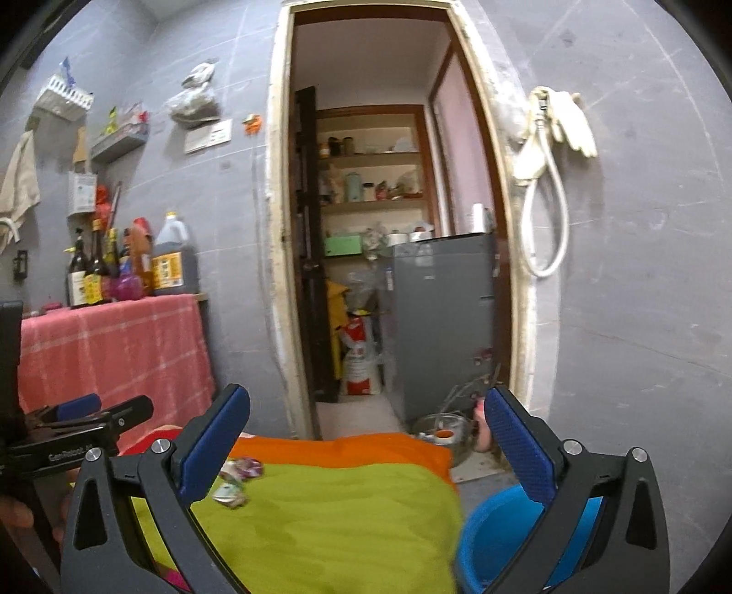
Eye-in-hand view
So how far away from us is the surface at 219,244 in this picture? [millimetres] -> 709 mm or so.
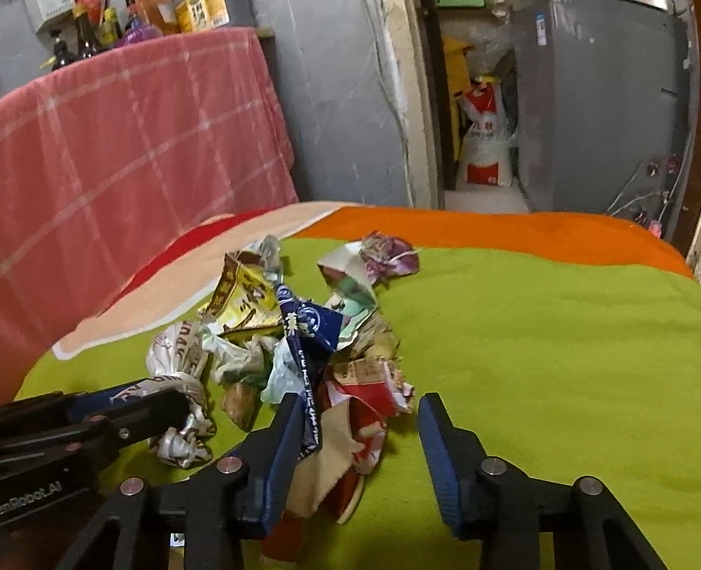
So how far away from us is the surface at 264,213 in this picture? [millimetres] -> 331 mm or so.
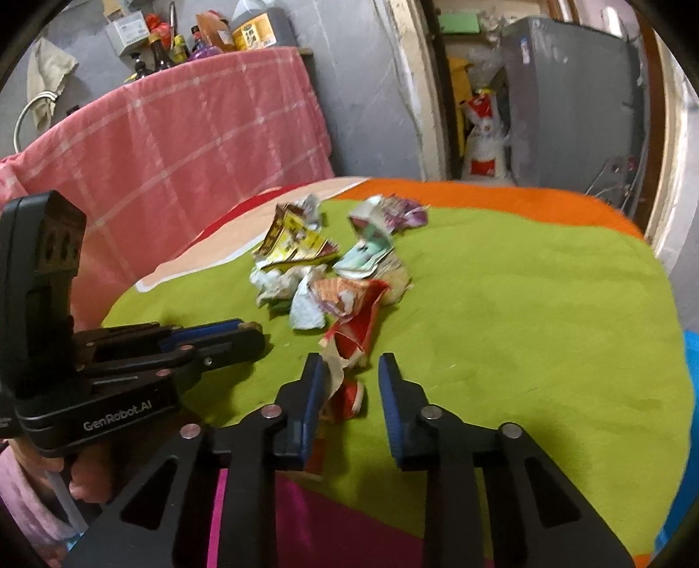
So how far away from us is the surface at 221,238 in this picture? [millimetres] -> 253 mm or so.
